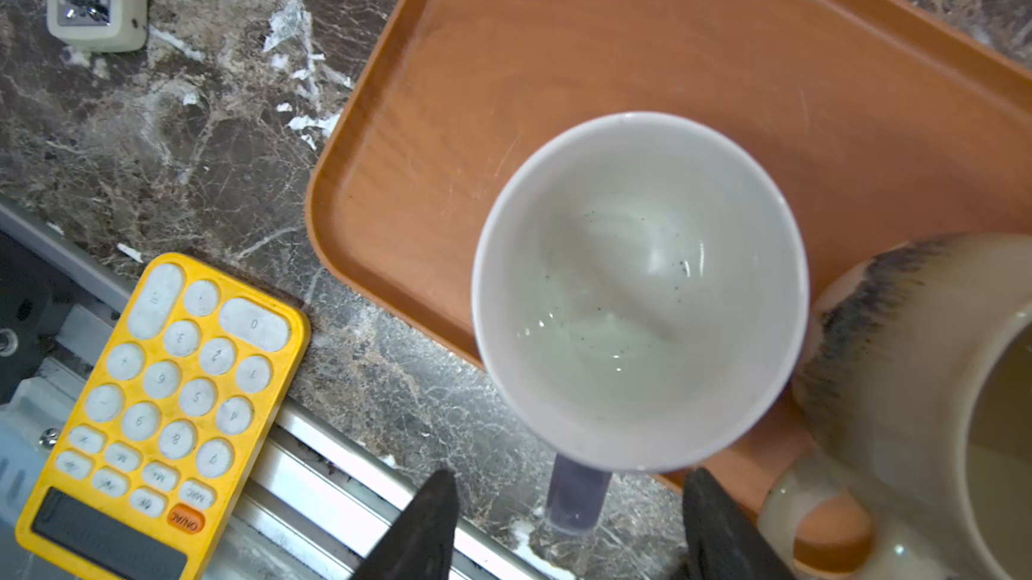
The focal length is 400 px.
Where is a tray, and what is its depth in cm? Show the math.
Location: (565, 16)
Edge pixels: (317, 165), (958, 32)
Apparent span = sqrt((958 - 317)**2 + (165 - 32)**2) = 655 px
Actual span ~ 28.6 cm
Depth = focal length * actual span / apparent span = 400 * 28.6 / 655 = 17.5 cm
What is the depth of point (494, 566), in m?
0.198
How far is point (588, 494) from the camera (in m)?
0.119
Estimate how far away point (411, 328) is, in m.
0.199
